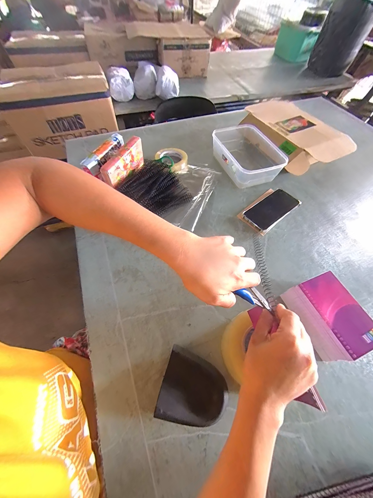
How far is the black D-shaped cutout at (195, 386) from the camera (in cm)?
30.1
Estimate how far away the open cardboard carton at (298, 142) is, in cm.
65.1
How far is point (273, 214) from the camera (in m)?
0.50
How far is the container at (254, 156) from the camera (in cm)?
59.4
